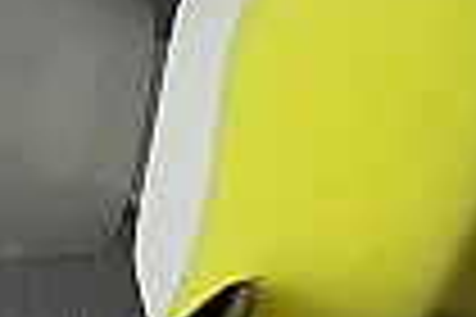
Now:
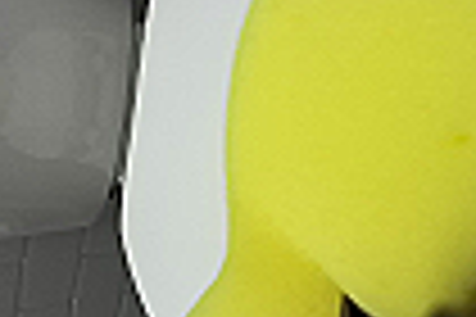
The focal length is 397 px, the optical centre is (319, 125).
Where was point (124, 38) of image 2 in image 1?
[147, 57]
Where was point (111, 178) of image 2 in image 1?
[125, 200]
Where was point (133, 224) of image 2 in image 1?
[148, 249]
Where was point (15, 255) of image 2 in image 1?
[24, 276]
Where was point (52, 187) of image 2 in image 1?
[65, 207]
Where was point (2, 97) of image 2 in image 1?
[21, 112]
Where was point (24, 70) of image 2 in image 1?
[46, 85]
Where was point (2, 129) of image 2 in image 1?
[19, 145]
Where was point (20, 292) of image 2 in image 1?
[26, 314]
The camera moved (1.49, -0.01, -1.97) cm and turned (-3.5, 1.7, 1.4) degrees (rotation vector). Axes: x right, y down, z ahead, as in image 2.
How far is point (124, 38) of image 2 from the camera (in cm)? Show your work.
Same point in image 1: (147, 57)
Lens distortion: small
With the camera's turn undone = (147, 57) rotated by (3.5, -1.7, -1.4) degrees = (129, 35)
Disparity in x = 129 − 124 = 5 px, too small to triangulate
Estimated depth ≈ 51.3 cm
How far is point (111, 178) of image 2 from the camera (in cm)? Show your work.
Same point in image 1: (125, 200)
Lens distortion: small
With the camera's turn undone = (125, 200) rotated by (3.5, -1.7, -1.4) degrees = (114, 181)
Disparity in x = 114 − 111 = 3 px, too small to triangulate
Estimated depth ≈ 51.5 cm
